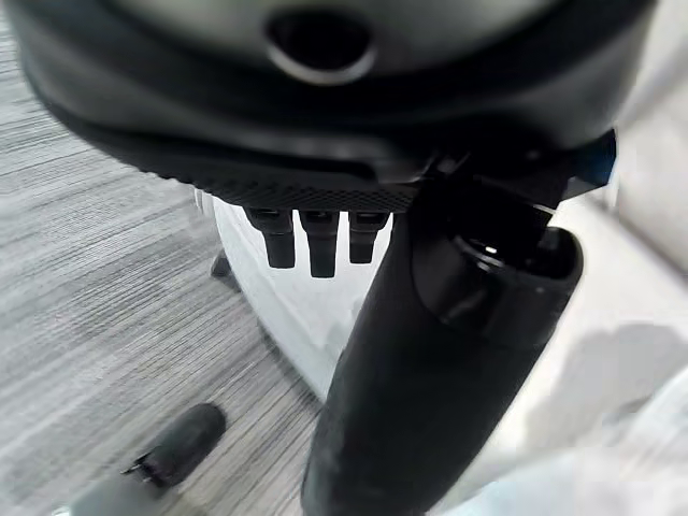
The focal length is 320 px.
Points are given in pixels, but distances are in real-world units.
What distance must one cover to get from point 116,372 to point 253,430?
23.0 centimetres

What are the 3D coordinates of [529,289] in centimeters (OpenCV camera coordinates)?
(3.3, 0.4, 6.3)

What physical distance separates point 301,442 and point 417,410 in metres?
0.54

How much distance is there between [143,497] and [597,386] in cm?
55.8

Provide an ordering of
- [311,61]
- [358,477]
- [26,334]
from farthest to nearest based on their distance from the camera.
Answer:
[26,334] > [358,477] > [311,61]

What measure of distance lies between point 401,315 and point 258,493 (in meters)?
0.55

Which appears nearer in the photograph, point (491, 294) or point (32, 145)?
point (491, 294)

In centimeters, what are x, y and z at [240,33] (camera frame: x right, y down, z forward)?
(-1.5, -3.0, 4.2)

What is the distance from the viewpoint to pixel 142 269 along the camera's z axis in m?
0.59

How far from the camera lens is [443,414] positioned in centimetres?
8.0

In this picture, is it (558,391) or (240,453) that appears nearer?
(558,391)

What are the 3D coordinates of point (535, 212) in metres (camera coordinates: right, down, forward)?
(0.037, -0.012, 0.068)

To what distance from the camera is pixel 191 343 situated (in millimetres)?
561

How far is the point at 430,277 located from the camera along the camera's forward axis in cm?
7.0

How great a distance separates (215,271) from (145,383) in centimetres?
21.9

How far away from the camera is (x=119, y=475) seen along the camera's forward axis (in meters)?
0.45

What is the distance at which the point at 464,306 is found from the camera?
0.222ft

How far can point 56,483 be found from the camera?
42.8 centimetres

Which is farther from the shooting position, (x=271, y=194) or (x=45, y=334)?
(x=45, y=334)

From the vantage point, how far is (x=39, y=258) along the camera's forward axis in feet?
1.80

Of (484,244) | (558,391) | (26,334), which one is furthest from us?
(26,334)

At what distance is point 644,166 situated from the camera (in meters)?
0.38

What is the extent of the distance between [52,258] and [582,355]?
2.511 ft
